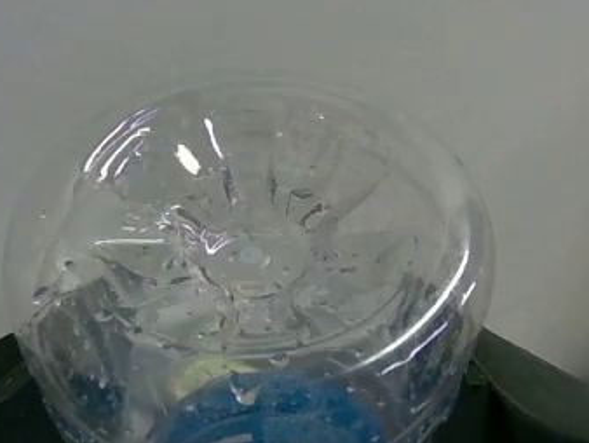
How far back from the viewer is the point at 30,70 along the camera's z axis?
29.4 cm

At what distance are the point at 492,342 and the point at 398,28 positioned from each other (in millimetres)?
331

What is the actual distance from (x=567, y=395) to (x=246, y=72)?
0.981 feet

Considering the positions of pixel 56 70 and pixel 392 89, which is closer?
pixel 56 70

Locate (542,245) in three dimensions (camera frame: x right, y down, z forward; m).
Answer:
(0.225, 0.021, 0.620)

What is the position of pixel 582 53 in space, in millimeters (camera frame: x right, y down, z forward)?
(222, -130, 523)

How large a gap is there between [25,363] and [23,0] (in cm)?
22.6

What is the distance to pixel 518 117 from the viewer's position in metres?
0.51

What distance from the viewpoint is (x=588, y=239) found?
663mm

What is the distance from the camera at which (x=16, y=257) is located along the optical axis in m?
0.33

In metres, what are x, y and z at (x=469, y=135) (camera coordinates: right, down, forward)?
(0.125, -0.062, 0.488)

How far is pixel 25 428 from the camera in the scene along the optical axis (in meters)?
0.09

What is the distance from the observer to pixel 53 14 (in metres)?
0.29

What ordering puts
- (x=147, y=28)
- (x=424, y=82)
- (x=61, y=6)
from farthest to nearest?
(x=424, y=82) > (x=147, y=28) > (x=61, y=6)

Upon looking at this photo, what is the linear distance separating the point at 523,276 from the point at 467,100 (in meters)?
0.22

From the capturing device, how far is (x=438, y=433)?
112 millimetres

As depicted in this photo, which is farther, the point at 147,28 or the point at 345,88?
the point at 345,88

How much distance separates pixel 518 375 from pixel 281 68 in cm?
30.1

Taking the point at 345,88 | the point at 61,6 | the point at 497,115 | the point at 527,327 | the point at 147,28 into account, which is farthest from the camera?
the point at 527,327

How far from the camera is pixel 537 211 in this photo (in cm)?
58.7

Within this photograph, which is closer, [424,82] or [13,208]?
[13,208]

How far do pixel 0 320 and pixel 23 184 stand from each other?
7.4 centimetres

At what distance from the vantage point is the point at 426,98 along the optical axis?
0.45 m
